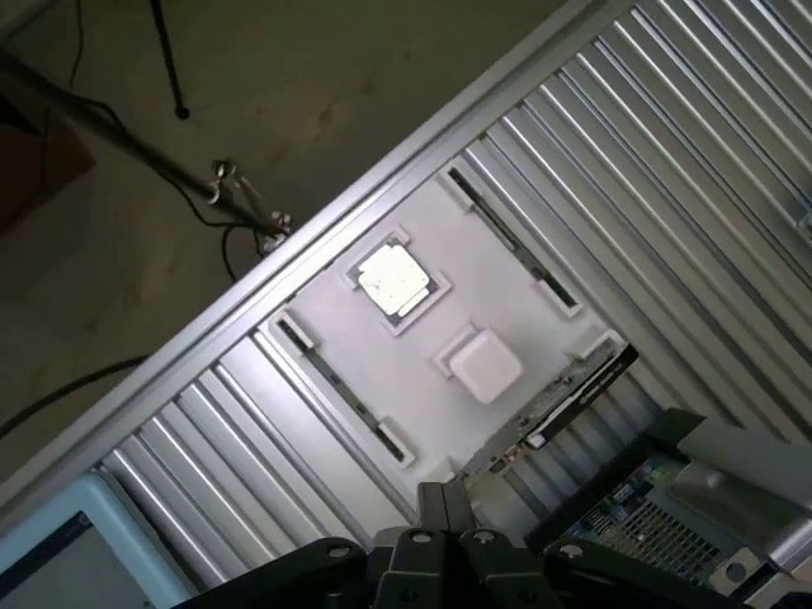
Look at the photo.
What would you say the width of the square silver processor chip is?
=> ~5.3 centimeters.
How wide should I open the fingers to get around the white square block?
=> ~2.7 centimeters.
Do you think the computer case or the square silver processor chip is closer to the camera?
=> The computer case.
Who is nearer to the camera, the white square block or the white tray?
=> The white square block.
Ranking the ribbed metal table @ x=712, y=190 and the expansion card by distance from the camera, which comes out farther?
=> The ribbed metal table.
